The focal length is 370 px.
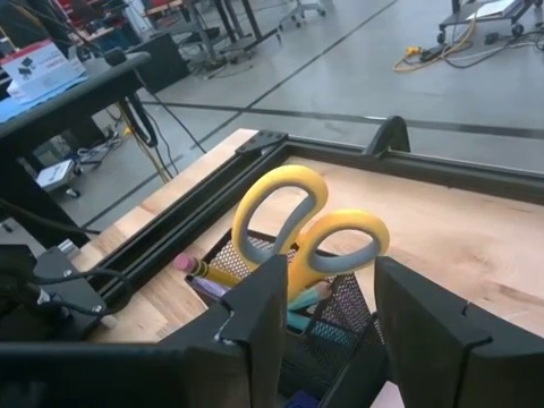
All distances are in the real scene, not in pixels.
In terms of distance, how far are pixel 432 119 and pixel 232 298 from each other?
2.320 metres

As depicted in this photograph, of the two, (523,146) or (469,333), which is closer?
(469,333)

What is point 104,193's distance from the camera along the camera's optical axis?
2.913m

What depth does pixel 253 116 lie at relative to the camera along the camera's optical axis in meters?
3.127

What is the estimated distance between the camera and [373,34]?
362.7cm

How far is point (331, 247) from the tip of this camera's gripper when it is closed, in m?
0.258

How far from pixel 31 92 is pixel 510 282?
923mm

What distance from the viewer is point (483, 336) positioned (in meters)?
0.059

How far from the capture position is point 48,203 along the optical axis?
0.825m

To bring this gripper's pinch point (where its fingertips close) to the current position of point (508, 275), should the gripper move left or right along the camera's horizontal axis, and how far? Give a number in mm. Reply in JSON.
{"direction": "right", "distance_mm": 162}

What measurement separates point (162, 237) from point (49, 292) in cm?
13.2

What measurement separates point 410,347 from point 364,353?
0.160 m

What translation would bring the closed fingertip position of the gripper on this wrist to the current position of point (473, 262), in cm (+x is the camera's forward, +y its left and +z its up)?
(17.9, -14.5, -2.8)

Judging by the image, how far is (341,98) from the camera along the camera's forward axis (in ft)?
9.153

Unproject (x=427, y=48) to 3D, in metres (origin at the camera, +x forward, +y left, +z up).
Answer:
(2.899, -1.267, 1.266)

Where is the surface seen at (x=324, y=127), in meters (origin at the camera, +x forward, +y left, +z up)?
(2.517, -0.366, 0.526)

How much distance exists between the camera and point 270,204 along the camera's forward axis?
458 mm

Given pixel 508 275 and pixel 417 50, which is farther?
pixel 417 50

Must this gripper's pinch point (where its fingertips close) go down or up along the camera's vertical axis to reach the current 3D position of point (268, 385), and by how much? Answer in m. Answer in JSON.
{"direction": "down", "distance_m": 0.019}

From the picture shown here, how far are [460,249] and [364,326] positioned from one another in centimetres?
13.2

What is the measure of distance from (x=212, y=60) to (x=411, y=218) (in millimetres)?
4630

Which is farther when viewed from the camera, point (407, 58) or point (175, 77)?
point (175, 77)

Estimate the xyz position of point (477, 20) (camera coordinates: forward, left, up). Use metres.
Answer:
(2.657, -1.551, 1.381)

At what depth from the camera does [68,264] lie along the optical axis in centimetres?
47.4

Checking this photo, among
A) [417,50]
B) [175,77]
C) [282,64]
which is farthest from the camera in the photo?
[175,77]

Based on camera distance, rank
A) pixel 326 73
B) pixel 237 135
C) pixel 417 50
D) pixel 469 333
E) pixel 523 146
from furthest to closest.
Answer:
pixel 326 73, pixel 417 50, pixel 523 146, pixel 237 135, pixel 469 333

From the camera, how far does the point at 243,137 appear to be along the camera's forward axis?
2.131ft
